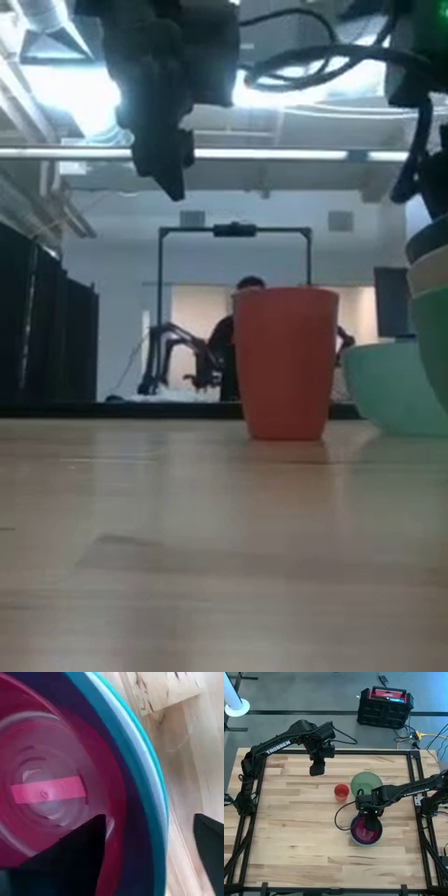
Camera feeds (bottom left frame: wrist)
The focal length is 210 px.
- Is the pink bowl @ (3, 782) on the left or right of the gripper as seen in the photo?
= left
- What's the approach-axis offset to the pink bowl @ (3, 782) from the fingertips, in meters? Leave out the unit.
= 0.046
